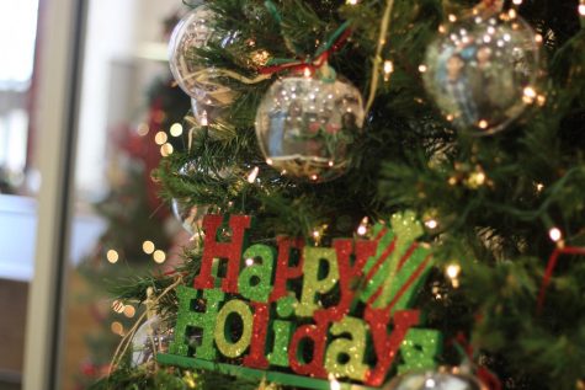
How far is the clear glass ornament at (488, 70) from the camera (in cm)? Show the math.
Edges: (478, 6), (477, 133)
True size ≈ 8.5 cm
Size in the image = √((478 − 477)² + (133 − 6)²) = 127 px
Focal length ≈ 1500 px
Depth = focal length × true size / size in the image = 1500 × 8.5 / 127 = 100.4 cm
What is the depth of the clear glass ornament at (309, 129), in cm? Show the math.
Edges: (254, 124), (363, 124)
True size ≈ 7.6 cm
Size in the image = 363 − 254 = 109 px
Depth = focal length × true size / size in the image = 1500 × 7.6 / 109 = 104.6 cm
